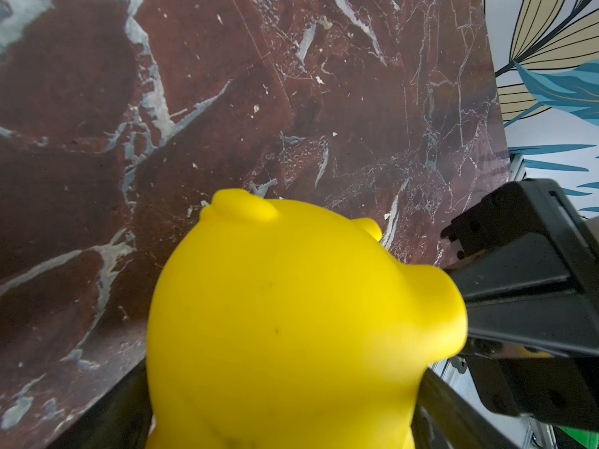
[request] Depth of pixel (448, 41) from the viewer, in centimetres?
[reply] Roughly 33.3 centimetres from the viewpoint.
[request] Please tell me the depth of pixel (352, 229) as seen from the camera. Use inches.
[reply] The depth is 3.5 inches.
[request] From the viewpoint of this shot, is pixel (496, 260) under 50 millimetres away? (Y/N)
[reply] N
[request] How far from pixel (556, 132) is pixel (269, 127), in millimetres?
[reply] About 588 millimetres, straight-line.
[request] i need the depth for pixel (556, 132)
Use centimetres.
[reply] 49.8 centimetres.
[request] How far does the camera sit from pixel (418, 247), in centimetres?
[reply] The camera is 31.0 centimetres from pixel (418, 247).
